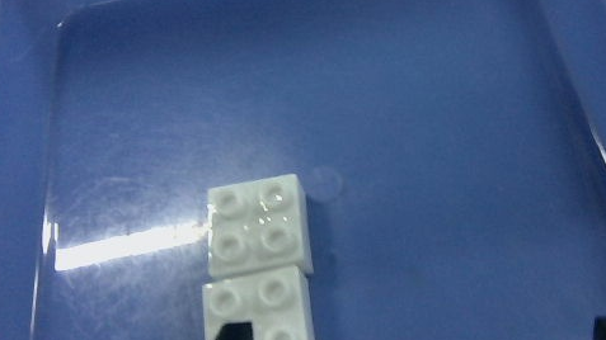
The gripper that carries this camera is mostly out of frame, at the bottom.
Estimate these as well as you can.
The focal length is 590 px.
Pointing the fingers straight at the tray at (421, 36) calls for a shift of 0.7 cm right and 8.5 cm up.
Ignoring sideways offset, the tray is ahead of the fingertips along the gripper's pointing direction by 10.9 cm.
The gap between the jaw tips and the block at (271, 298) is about 5.5 cm.
